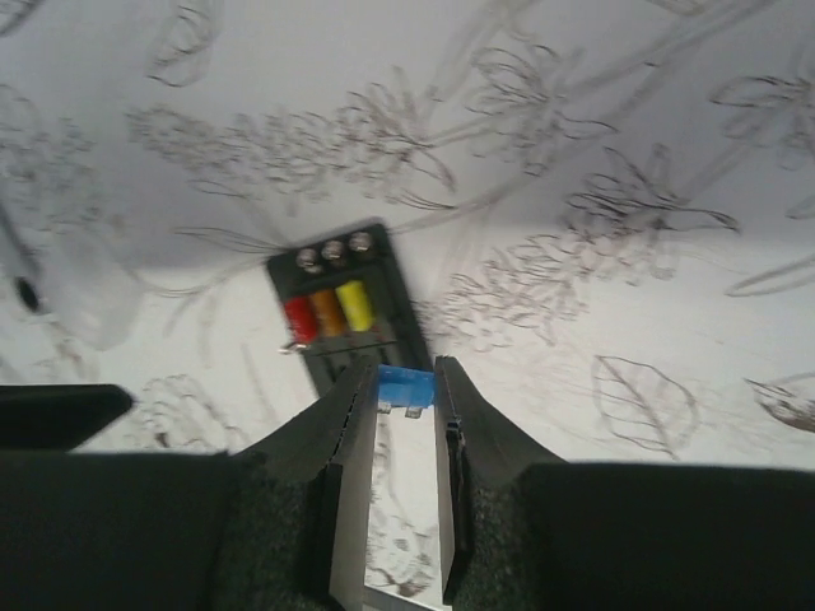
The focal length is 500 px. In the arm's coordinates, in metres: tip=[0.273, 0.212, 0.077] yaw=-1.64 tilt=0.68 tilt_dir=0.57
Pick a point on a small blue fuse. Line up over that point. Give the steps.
Small blue fuse: pixel (408, 387)
Going straight down, the gripper lands at: (397, 364)
Error right in the picture ~ 0.004 m
Error up in the picture ~ -0.007 m
Picture right, in the arm's axes = (cos(yaw), sin(yaw)) = (cos(-1.64), sin(-1.64)) = (-0.069, -0.998)
Picture up, in the arm's axes = (-sin(yaw), cos(yaw)) = (0.998, -0.069)
Move = error right * picture right + error up * picture up = 0.004 * (-0.069, -0.998) + (-0.007) * (0.998, -0.069) = (-0.007, -0.004) m
New position = tip + move = (0.273, 0.212) + (-0.007, -0.004) = (0.266, 0.208) m
Length of the move = sqrt((-0.007)**2 + (-0.004)**2) = 0.008 m
Lined up to begin with (within 0.02 m)? 0.008 < 0.02, so yes
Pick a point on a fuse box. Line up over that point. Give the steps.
Fuse box: pixel (344, 312)
Going straight down, the gripper lands at: (397, 364)
Error right in the picture ~ -0.047 m
Error up in the picture ~ -0.005 m, after correcting for the viewing angle (in raw pixels, the point is above the landing spot)
Picture right, in the arm's axes = (cos(yaw), sin(yaw)) = (cos(-1.64), sin(-1.64)) = (-0.069, -0.998)
Picture up, in the arm's axes = (-sin(yaw), cos(yaw)) = (0.998, -0.069)
Move = error right * picture right + error up * picture up = -0.047 * (-0.069, -0.998) + (-0.005) * (0.998, -0.069) = (-0.002, 0.047) m
New position = tip + move = (0.273, 0.212) + (-0.002, 0.047) = (0.271, 0.259) m
Length of the move = sqrt((-0.002)**2 + 0.047**2) = 0.047 m
Lined up to begin with (within 0.02 m)? 0.047 >= 0.02, so no
